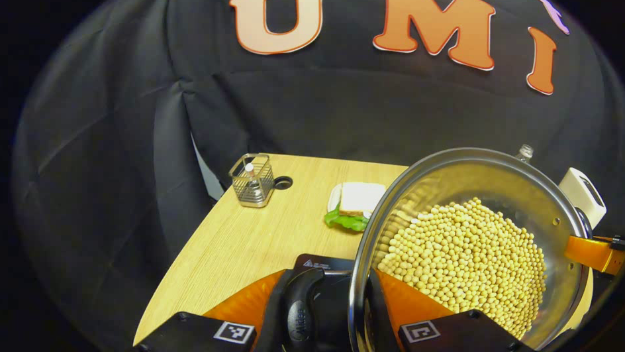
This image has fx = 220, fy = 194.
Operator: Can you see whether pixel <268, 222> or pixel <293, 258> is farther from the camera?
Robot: Pixel <268, 222> is deeper.
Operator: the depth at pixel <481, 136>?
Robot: Roughly 43 cm.
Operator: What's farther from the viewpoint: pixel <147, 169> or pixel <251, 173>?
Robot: Pixel <147, 169>, I'd say.
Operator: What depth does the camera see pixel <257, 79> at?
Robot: Depth: 56 cm.
